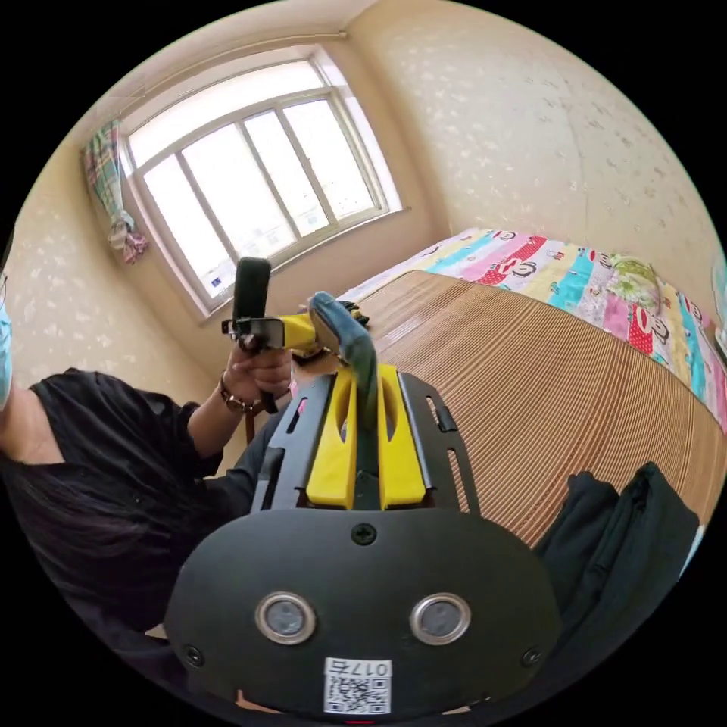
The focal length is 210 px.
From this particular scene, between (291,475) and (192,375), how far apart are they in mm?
1587

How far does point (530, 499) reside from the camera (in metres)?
0.253

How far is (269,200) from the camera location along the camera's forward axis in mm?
1132

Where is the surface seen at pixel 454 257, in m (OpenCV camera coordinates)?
(0.493, -0.605, 0.977)

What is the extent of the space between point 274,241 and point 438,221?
1.348 metres

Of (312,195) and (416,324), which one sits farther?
(312,195)

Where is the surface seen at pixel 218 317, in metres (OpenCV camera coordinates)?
(-0.987, -0.364, 1.223)

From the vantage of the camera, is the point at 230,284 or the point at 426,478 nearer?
the point at 426,478

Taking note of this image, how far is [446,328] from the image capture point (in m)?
0.634

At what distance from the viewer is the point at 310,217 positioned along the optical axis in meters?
1.324

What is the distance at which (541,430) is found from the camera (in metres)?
0.323

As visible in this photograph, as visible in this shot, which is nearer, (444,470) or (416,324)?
(444,470)

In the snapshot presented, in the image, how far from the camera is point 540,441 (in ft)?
1.018

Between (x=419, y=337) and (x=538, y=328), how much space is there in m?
0.372

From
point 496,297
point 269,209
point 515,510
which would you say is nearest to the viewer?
point 515,510

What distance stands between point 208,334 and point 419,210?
1878 mm

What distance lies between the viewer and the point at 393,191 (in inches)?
51.26

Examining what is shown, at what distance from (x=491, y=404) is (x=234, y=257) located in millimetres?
1677

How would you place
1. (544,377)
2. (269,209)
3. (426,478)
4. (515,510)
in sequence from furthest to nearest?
1. (269,209)
2. (544,377)
3. (515,510)
4. (426,478)

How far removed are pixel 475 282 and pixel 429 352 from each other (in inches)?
17.29

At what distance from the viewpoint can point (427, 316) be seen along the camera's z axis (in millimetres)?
715

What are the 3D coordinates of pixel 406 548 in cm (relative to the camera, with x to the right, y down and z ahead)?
(1.1, 4.3, 4.0)

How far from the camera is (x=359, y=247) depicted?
137.2cm
